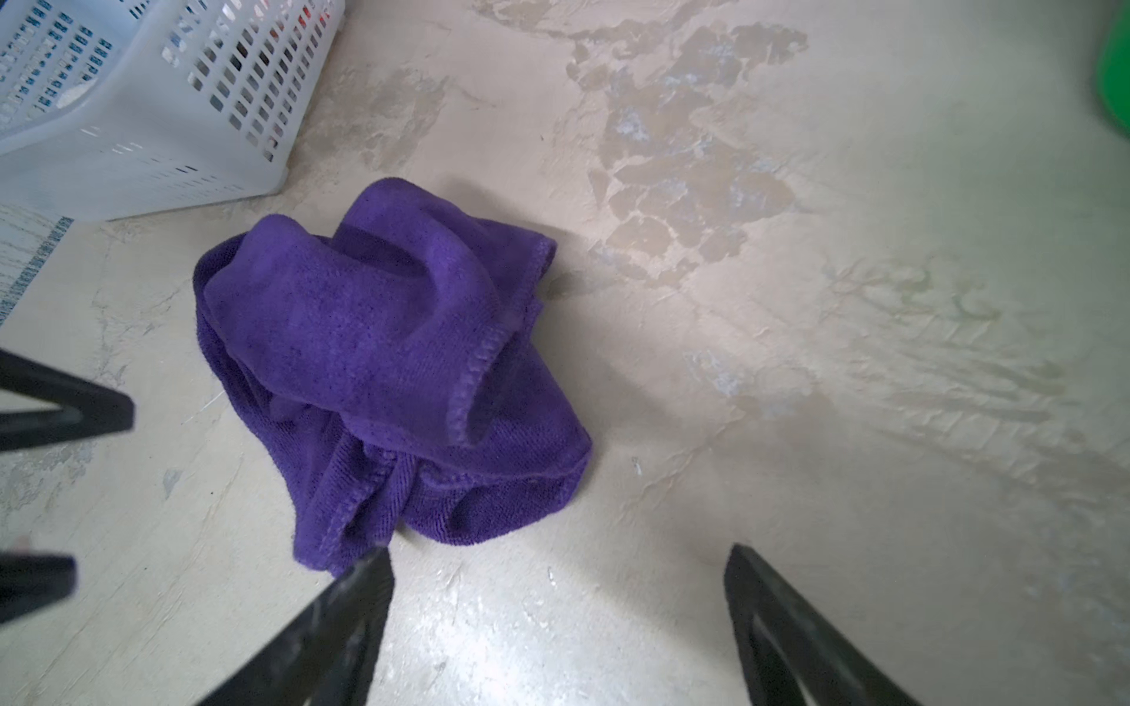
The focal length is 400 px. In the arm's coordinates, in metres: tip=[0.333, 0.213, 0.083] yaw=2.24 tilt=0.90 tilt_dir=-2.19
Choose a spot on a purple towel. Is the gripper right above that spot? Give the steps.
Purple towel: at (378, 366)
Where the gripper would land: (613, 553)
Error right in the image: about -0.052 m
Error up in the image: about 0.051 m
Image right, in the arm's axes = (cos(yaw), sin(yaw)) = (cos(2.24), sin(2.24)) = (-0.620, 0.784)
Image up, in the arm's axes = (-sin(yaw), cos(yaw)) = (-0.784, -0.620)
Move = error right * image right + error up * image up = -0.052 * (-0.620, 0.784) + 0.051 * (-0.784, -0.620) = (-0.008, -0.072) m
Target = tip + move = (0.333, 0.213) + (-0.008, -0.072) = (0.325, 0.141) m
Distance to move = sqrt((-0.008)^2 + (-0.072)^2) = 0.072 m
Lined up (within 0.02 m)? 0.072 >= 0.02, so no
